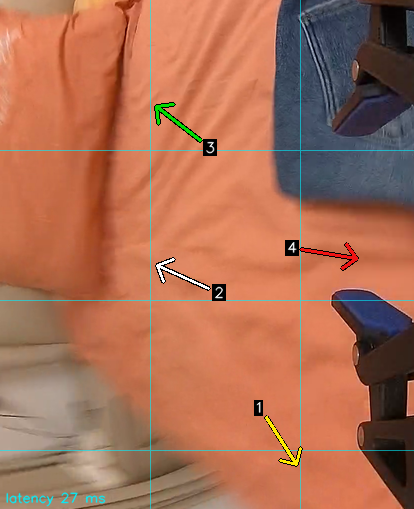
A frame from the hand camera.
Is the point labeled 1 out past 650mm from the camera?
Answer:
no
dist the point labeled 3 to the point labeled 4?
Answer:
about 459mm
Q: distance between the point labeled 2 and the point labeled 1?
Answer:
about 396mm
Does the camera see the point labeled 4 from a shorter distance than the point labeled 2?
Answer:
yes
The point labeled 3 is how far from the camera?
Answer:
about 626mm
